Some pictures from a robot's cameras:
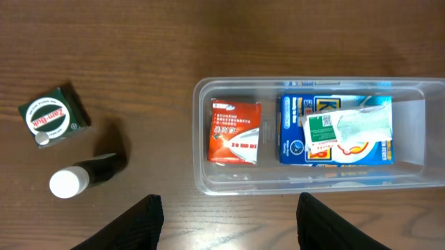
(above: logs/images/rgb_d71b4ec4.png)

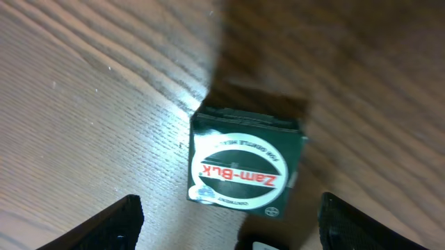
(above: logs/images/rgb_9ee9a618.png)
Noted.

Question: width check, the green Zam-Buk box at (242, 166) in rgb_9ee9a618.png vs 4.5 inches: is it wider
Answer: No

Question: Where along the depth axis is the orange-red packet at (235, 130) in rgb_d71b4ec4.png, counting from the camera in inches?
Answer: 12.2 inches

